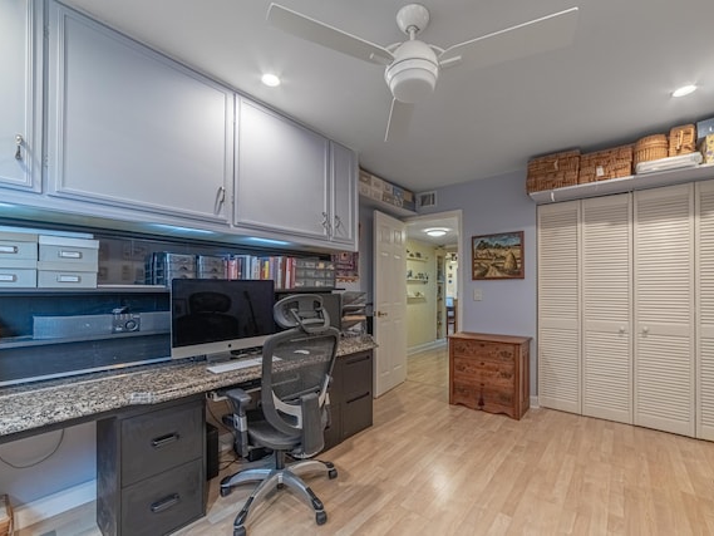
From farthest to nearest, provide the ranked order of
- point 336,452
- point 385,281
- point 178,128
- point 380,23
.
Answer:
point 385,281 → point 336,452 → point 178,128 → point 380,23

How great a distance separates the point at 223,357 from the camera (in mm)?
2294

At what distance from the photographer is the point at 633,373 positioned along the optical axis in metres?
2.86

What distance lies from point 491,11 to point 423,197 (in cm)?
285

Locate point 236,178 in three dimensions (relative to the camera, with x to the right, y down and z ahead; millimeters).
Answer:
(-781, -585, 2223)

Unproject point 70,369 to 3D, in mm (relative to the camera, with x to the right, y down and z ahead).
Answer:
(-1515, 540, 1853)

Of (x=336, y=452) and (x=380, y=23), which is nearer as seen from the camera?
(x=380, y=23)

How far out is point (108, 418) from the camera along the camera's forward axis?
1595 mm

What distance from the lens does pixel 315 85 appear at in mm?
2136

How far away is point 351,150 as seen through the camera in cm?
308

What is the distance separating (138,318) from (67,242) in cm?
56

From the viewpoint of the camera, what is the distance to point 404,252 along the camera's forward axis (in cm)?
435

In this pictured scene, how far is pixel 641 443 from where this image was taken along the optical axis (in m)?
2.53

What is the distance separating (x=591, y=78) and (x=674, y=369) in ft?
8.17

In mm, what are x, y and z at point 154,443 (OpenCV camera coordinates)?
(-964, 843, 1650)

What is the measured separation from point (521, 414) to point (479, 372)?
527 millimetres

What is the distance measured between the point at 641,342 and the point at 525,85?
96.8 inches

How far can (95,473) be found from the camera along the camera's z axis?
78.9 inches

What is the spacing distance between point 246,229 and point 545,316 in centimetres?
298

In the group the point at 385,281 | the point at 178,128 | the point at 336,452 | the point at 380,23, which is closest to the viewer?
the point at 380,23

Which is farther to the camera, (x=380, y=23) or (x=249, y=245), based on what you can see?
(x=249, y=245)

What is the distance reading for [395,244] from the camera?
13.6 feet
